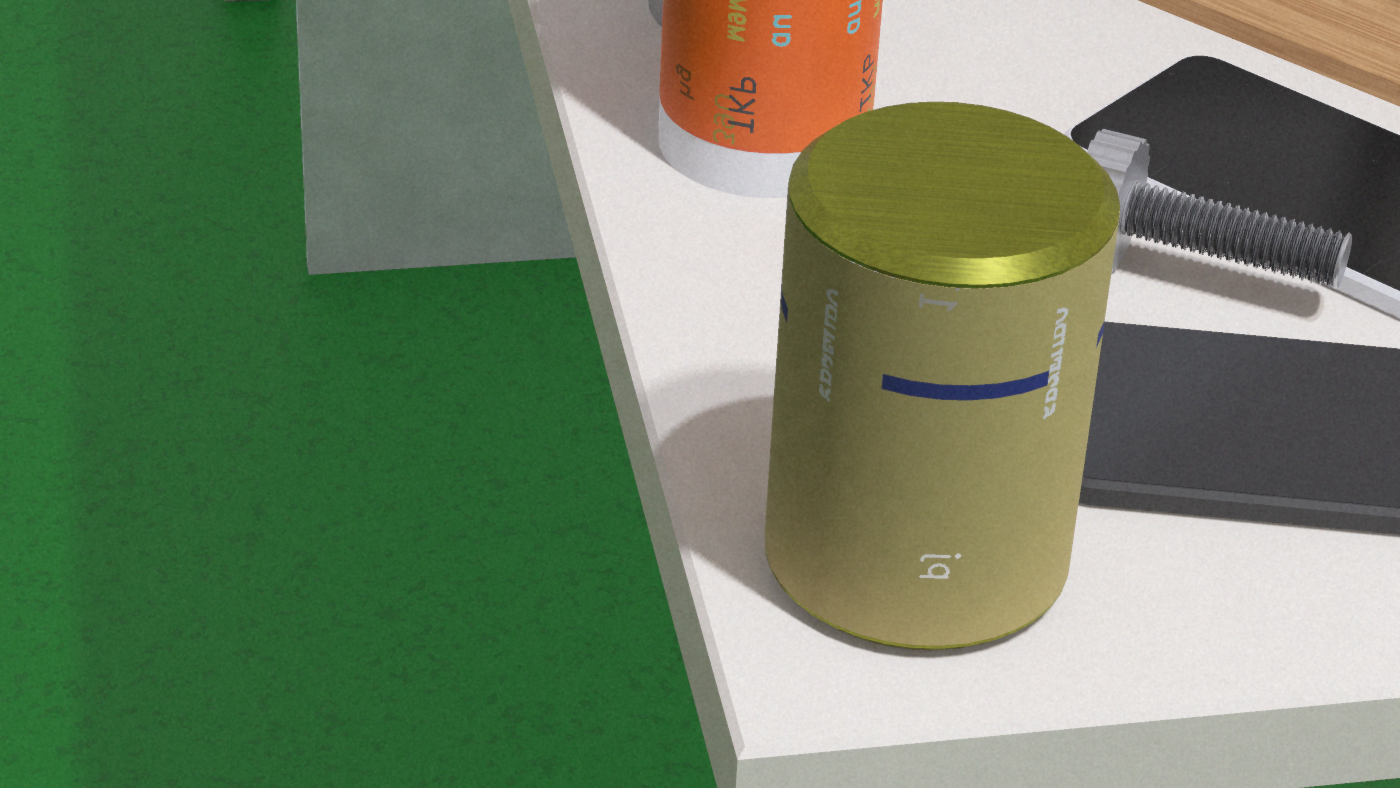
Which has more distance from the camera: the bolt at 1212,221 or the can at 936,371? Reply in plain English. -> The bolt is more distant.
Which has more distance from the camera: pixel 321,339 or pixel 803,245? Reply in plain English. -> Pixel 321,339 is more distant.
Which has more distance from the camera: pixel 847,264 or pixel 721,169? Reply in plain English. -> Pixel 721,169 is more distant.
Which has more distance from the camera: pixel 1033,372 or pixel 251,411? Reply in plain English. -> Pixel 251,411 is more distant.
